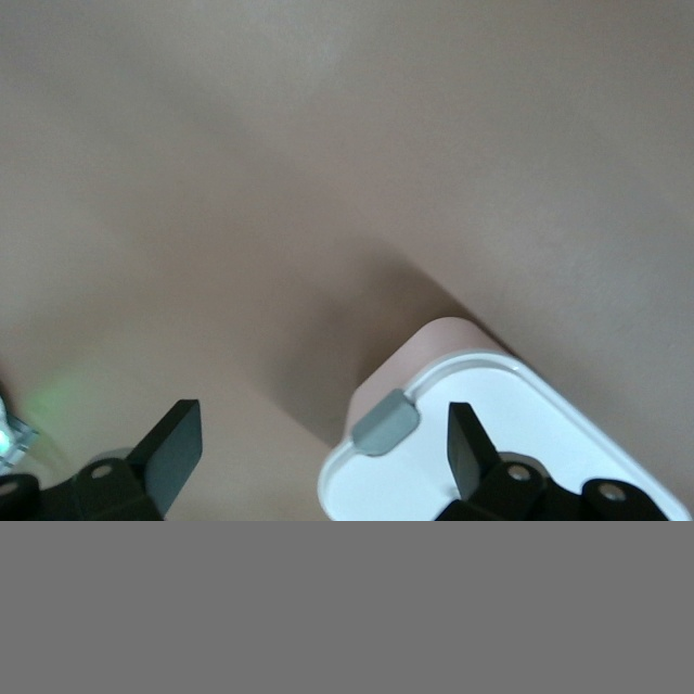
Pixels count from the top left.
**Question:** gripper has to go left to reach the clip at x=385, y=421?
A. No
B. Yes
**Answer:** A

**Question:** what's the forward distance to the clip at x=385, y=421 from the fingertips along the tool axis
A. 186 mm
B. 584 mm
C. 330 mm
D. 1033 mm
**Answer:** A

